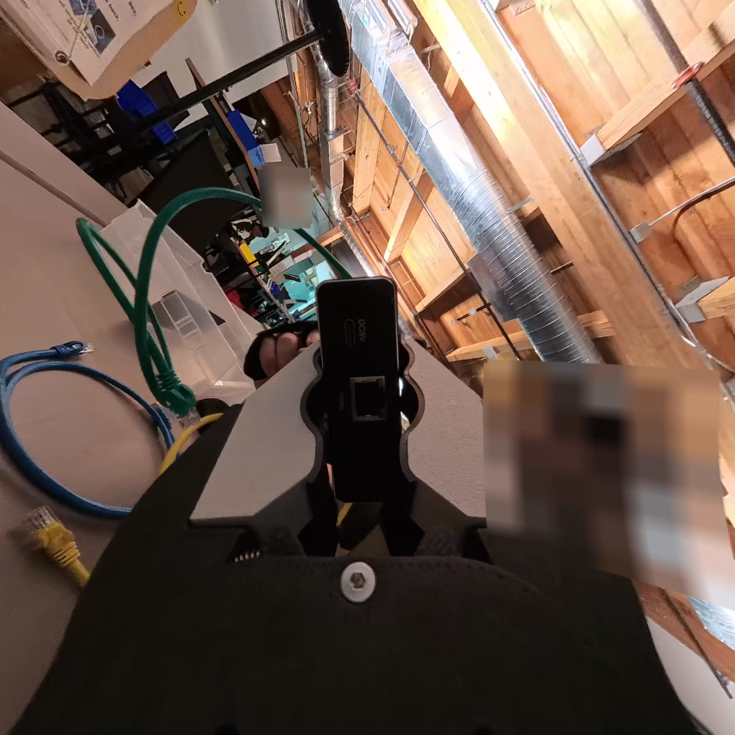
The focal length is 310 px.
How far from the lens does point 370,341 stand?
10.4cm

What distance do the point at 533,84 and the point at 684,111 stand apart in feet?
2.901

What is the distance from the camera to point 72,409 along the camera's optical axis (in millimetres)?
267

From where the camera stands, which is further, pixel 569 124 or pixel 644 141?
pixel 569 124

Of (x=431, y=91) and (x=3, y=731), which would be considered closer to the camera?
(x=3, y=731)

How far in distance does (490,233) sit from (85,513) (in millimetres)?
2882

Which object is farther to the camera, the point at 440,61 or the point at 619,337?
the point at 440,61

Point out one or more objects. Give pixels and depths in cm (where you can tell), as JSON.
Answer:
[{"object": "blue cord", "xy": [28, 472]}, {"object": "pale tabletop", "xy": [48, 278], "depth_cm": 33.6}, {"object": "loose yellow plug", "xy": [51, 537], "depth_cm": 19.0}, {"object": "slim black metal switch", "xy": [358, 381], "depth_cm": 10.7}]

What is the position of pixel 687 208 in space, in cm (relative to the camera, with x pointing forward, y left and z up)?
(202.7, -210.5, 104.8)

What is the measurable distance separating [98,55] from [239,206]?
1057 mm

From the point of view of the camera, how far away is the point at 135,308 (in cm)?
15.4

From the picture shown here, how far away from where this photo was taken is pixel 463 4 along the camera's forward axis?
82.64 inches

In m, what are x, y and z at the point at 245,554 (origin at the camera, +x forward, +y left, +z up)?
(0.062, 0.025, -0.038)

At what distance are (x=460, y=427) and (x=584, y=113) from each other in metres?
3.166

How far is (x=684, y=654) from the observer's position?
3836 mm

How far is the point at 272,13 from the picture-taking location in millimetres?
4199

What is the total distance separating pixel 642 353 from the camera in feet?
7.459

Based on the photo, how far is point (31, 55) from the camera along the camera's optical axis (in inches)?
77.09
